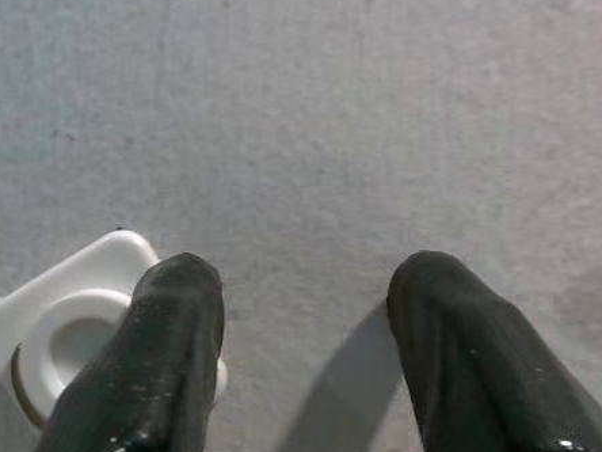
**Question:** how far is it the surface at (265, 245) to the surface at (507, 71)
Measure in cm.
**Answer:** 6 centimeters

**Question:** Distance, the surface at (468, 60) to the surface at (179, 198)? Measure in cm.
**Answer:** 6 centimeters

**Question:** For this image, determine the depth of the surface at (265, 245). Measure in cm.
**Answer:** 11 centimeters

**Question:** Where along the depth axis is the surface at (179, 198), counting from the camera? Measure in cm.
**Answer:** 11 centimeters

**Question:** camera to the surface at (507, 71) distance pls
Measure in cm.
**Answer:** 11 centimeters

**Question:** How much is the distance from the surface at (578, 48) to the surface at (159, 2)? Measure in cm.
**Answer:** 8 centimeters

